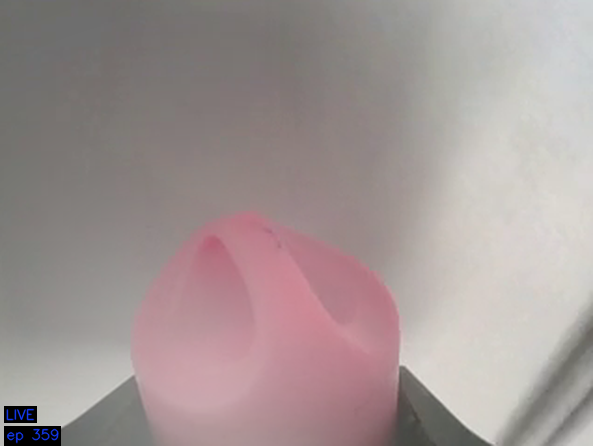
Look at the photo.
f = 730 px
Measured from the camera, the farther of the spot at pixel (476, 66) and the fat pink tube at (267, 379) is the spot at pixel (476, 66).
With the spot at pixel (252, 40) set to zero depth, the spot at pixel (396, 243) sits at 21 mm.
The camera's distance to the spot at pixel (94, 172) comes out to 137 mm.
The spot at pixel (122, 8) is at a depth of 123 mm.
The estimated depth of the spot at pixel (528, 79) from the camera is 132 mm.
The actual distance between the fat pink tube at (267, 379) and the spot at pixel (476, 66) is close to 68 mm.
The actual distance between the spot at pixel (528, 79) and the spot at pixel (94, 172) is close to 81 mm.
